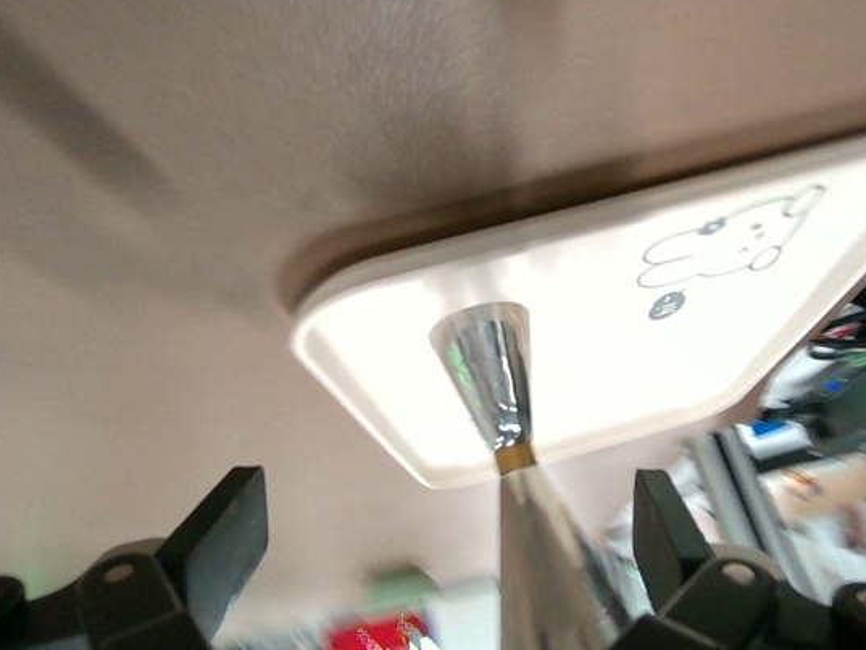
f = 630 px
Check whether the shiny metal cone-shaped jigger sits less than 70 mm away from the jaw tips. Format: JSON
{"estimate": true}
